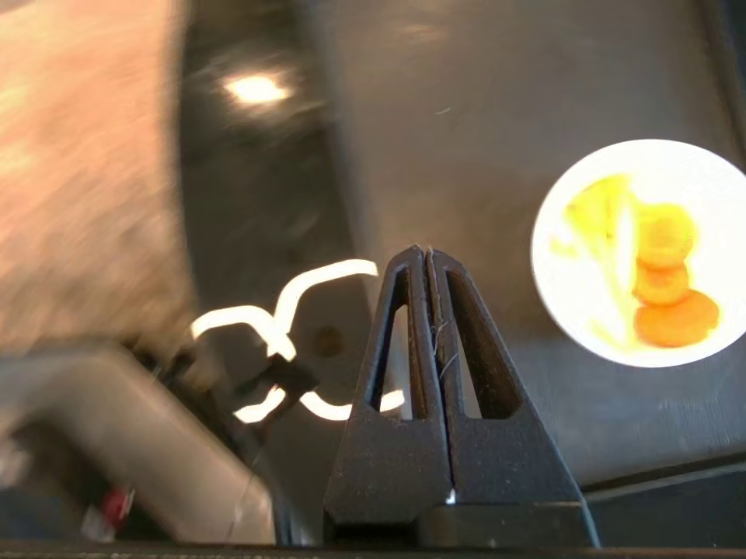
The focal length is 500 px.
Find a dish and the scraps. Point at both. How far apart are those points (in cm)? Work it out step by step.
Dish: at (733, 195), depth ≈ 26.5 cm
Scraps: at (663, 295), depth ≈ 28.7 cm
Gap in the image plane ≈ 6.0 cm
Depth gap = 28.7 − 26.5 = 2.2 cm
Distance = √(gap in the image plane² + depth gap²) = √(6.0² + 2.2²) = 6.4 cm
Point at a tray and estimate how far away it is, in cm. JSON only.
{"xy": [509, 69], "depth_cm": 31.8}
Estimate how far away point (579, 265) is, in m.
0.300
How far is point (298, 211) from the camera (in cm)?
32.9
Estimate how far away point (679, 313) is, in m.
0.280
